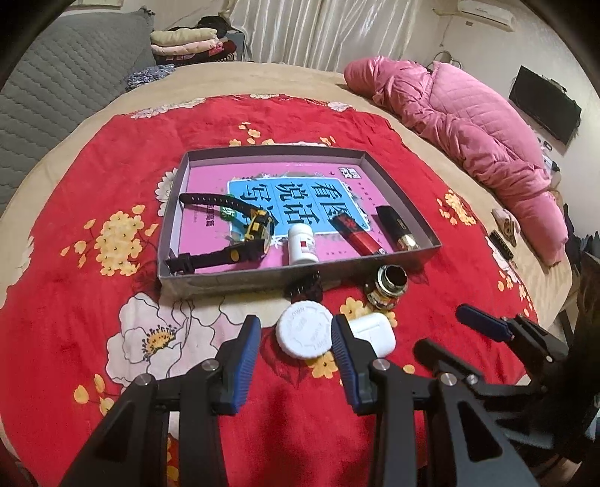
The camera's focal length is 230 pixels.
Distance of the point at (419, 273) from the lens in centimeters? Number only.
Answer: 26.2
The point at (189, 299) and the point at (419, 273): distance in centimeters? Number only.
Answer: 26.4
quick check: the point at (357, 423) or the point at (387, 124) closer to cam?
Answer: point at (357, 423)
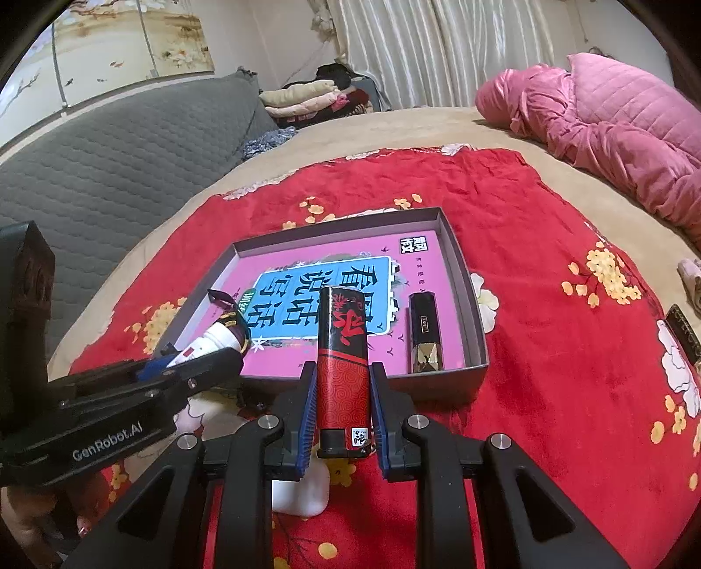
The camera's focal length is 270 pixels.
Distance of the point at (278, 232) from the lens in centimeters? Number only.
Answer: 36.3
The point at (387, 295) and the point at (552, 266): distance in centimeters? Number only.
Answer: 19.3
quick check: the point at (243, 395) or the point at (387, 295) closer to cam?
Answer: point at (243, 395)
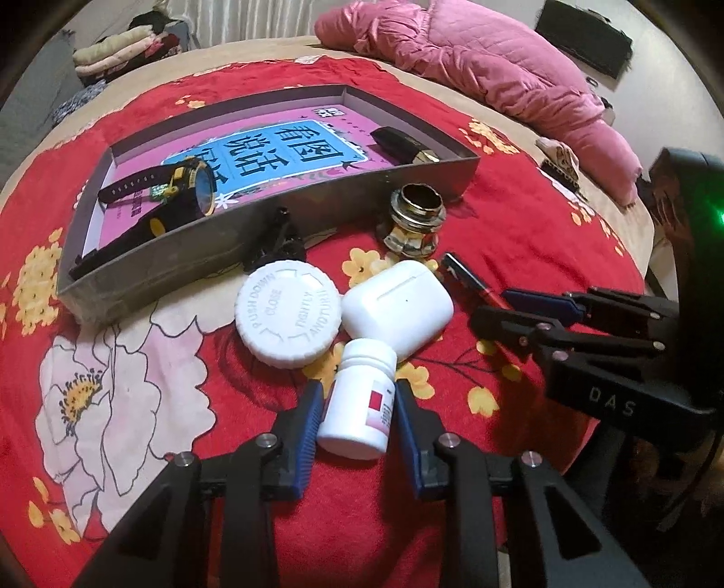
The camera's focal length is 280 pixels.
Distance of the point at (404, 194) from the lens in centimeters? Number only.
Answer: 15.4
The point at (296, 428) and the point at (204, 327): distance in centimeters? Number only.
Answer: 7.4
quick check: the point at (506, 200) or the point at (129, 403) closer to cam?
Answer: point at (129, 403)
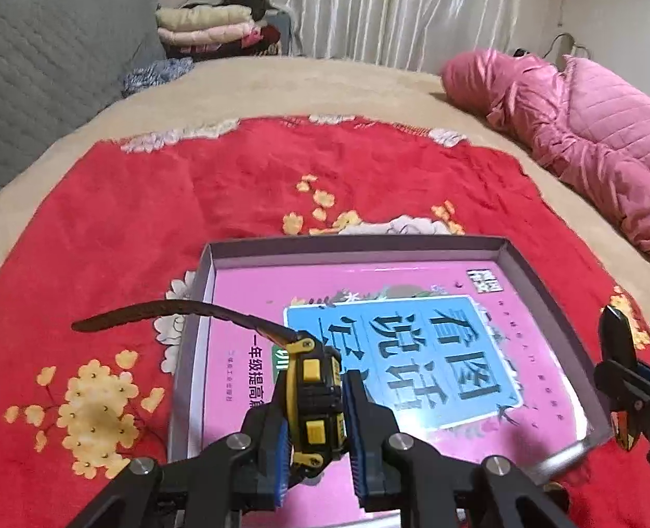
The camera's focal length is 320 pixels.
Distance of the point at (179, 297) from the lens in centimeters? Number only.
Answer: 23.5
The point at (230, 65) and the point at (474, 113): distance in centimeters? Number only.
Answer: 100.6
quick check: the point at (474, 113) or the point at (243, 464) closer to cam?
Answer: point at (243, 464)
